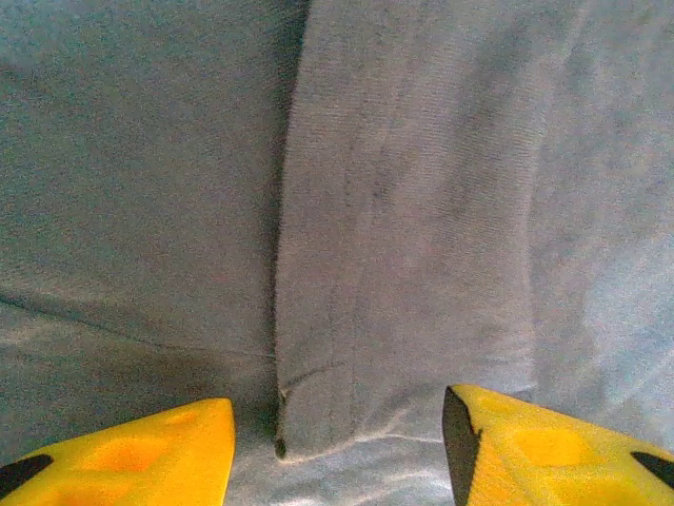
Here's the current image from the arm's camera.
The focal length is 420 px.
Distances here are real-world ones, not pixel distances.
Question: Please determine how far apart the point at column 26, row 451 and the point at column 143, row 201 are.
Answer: 69 mm

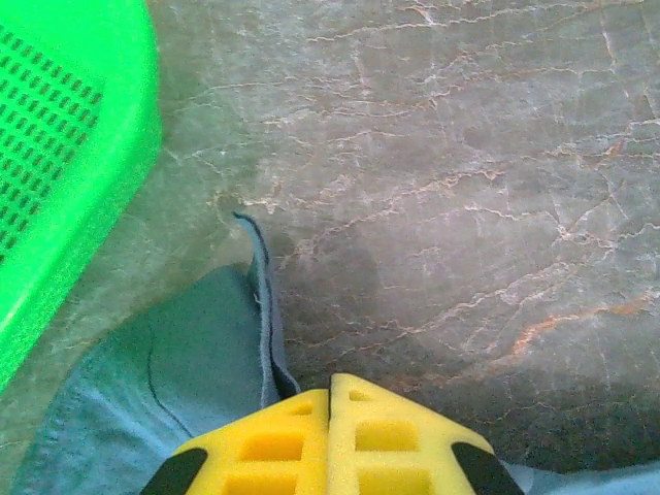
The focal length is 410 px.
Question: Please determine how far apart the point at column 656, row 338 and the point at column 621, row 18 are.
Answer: 181 mm

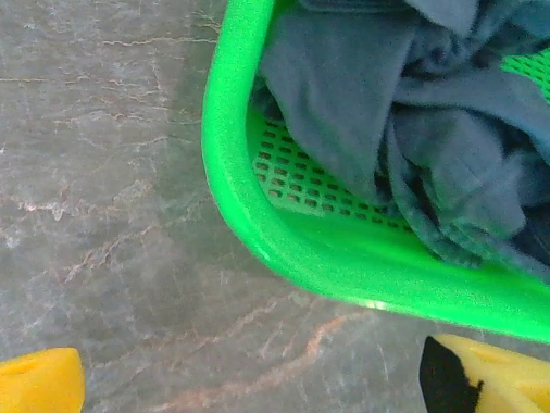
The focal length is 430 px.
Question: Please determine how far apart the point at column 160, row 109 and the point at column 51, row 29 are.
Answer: 70 mm

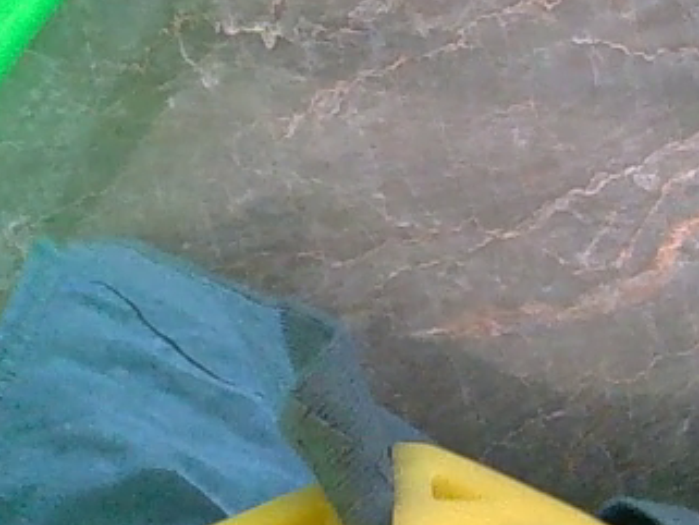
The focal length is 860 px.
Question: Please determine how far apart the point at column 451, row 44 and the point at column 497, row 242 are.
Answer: 72 mm

